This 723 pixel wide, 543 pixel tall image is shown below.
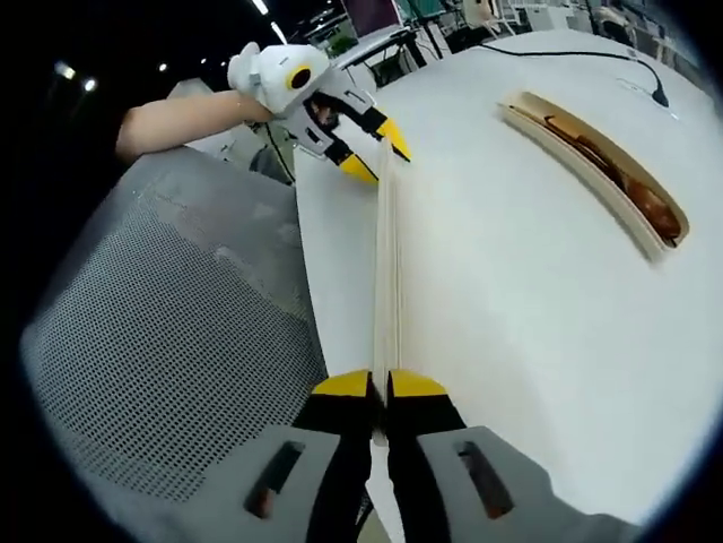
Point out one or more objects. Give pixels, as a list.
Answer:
- lid (386, 272)

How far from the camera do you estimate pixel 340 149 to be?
217 mm

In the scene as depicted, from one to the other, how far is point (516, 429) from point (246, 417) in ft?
0.608

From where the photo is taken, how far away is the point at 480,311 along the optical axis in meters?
0.138

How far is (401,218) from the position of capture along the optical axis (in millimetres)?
214

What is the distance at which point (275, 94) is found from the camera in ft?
0.512

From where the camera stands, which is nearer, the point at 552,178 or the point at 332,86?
the point at 552,178

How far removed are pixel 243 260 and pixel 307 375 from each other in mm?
139

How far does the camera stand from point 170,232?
0.181m

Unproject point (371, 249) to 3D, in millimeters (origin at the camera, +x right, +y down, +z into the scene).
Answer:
(-2, -14, 214)

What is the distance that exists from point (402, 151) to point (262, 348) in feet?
0.766

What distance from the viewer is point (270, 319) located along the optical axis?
0.214m

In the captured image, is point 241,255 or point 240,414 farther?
point 241,255

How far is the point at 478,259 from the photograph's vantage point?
156 millimetres

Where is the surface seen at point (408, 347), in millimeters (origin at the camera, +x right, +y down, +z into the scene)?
(23, 55, 151)

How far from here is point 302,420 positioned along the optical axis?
64 millimetres

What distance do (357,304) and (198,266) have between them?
161 millimetres

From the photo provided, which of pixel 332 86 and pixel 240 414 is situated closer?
pixel 240 414
